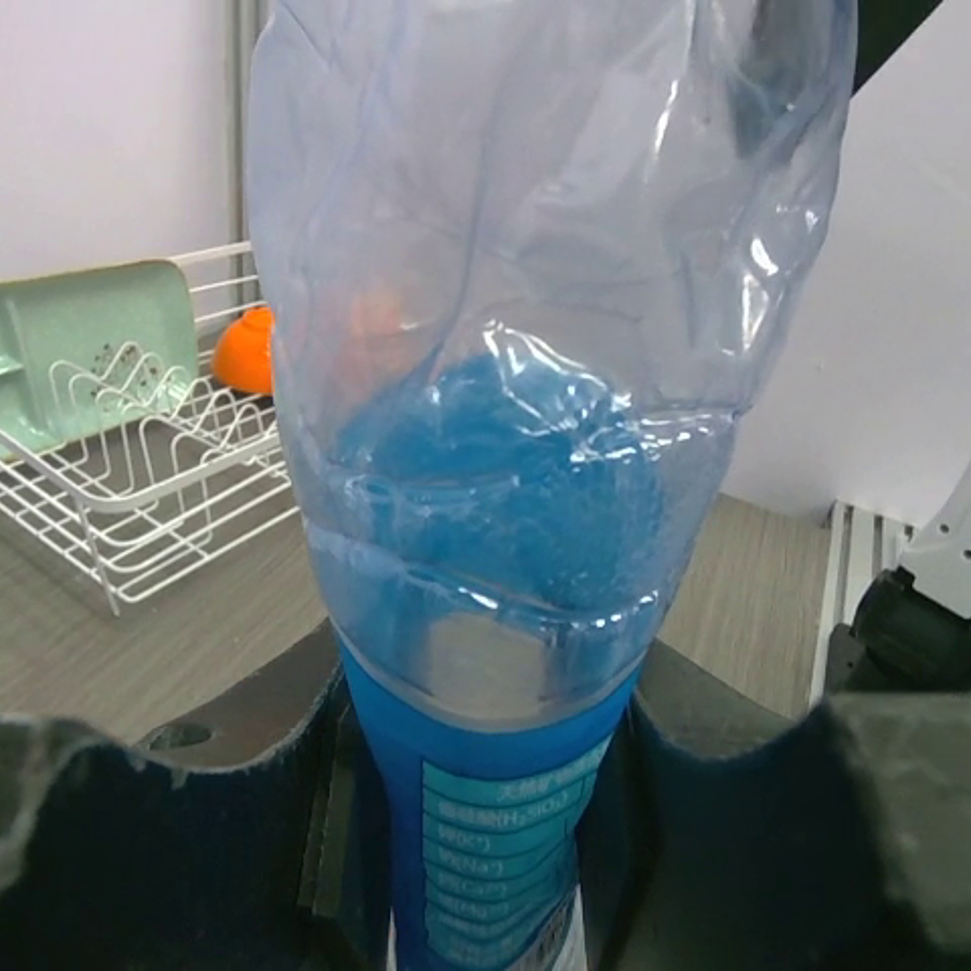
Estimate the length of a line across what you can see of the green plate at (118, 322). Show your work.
Actual size ~ 13.1 cm
Edge pixels: (49, 278), (74, 440)
Size in the image = sqrt((74 - 49)**2 + (440 - 278)**2) = 164 px
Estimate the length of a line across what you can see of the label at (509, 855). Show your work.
Actual size ~ 1.8 cm
Edge pixels: (423, 855), (575, 855)
Size in the image = 575 - 423 = 152 px
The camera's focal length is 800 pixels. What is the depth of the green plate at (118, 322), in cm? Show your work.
Depth = focal length * actual size / size in the image = 800 * 13.1 / 164 = 63.9 cm
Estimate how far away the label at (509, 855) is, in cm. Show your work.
Depth = focal length * actual size / size in the image = 800 * 1.8 / 152 = 9.5 cm
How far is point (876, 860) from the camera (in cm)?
3.3
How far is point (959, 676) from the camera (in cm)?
45.8
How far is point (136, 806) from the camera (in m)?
0.042
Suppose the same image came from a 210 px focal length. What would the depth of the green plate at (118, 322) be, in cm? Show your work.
Depth = focal length * actual size / size in the image = 210 * 13.1 / 164 = 16.8 cm
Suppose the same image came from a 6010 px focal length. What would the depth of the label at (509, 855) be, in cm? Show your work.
Depth = focal length * actual size / size in the image = 6010 * 1.8 / 152 = 71.2 cm
